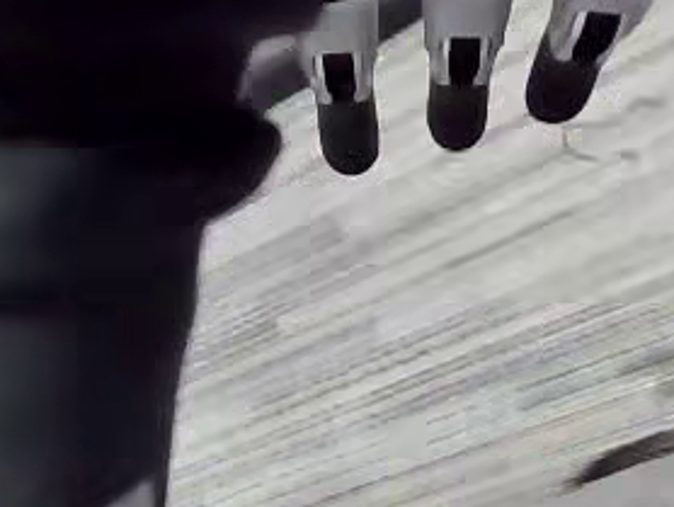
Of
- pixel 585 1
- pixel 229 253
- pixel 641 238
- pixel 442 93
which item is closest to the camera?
pixel 585 1

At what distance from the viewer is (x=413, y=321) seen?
661 millimetres

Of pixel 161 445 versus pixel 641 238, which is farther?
pixel 641 238

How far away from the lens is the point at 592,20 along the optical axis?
0.142 m

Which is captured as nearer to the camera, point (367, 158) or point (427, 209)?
point (367, 158)

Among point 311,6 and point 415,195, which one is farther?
point 415,195

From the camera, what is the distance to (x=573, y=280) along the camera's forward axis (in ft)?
1.973

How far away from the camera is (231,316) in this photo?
29.65 inches

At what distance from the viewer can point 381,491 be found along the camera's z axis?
2.131 feet

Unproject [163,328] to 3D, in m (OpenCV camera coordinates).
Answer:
(-0.015, 0.007, 0.065)

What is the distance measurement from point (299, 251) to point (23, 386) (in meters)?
0.671

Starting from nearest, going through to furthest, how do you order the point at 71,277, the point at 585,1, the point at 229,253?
the point at 71,277, the point at 585,1, the point at 229,253

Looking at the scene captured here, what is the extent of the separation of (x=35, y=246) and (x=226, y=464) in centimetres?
71.4

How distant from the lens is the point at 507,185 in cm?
64.1

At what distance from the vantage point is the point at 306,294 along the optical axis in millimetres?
717

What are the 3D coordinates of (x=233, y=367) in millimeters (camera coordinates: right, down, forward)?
(-103, 115, 742)

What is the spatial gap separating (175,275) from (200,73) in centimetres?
1.7

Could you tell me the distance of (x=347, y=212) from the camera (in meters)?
0.709

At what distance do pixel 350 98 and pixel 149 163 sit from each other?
103mm

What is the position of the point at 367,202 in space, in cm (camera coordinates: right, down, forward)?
(2.9, -4.8, 70.2)

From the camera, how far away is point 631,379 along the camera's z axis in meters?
0.568

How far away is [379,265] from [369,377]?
104 mm

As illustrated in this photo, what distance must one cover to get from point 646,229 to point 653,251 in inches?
0.73
